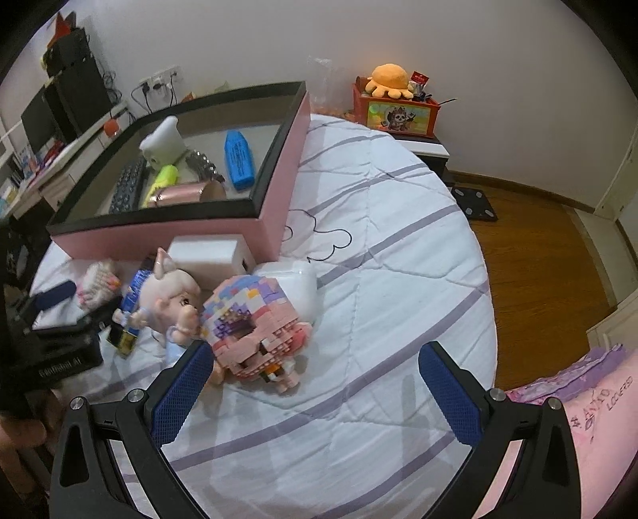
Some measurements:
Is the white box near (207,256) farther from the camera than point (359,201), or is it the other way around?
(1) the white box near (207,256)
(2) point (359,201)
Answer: 2
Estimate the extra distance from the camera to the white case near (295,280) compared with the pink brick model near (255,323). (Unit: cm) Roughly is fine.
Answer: 3 cm
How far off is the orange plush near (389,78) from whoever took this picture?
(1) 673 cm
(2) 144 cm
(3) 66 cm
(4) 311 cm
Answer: 3
